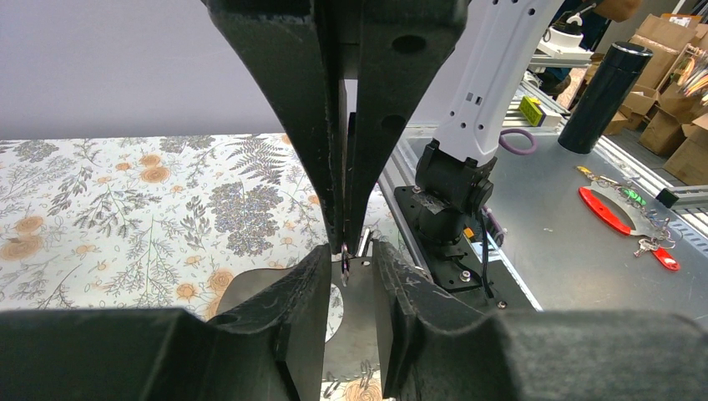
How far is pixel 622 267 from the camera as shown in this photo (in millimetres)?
512

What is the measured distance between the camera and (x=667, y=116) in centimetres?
260.9

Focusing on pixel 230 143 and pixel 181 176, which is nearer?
pixel 181 176

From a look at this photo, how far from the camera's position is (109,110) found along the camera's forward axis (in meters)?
0.603

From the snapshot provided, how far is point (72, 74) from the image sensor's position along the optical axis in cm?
55.5

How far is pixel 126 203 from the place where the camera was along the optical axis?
49.5cm

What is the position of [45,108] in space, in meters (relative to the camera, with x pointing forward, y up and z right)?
(0.575, 0.156, -0.503)

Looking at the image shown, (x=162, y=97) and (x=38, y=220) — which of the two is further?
(x=162, y=97)

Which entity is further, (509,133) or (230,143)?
(509,133)

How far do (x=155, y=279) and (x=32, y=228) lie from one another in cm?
18.6

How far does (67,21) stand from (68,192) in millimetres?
247

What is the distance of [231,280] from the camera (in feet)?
1.364

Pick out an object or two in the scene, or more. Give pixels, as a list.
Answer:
- keyring (343, 256)

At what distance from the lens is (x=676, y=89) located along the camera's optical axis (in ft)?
8.810

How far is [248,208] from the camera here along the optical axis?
1.694 feet

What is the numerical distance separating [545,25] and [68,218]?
1.939 feet

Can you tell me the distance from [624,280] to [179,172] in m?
0.670

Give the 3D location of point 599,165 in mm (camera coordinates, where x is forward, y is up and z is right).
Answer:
(725, 78, 496)
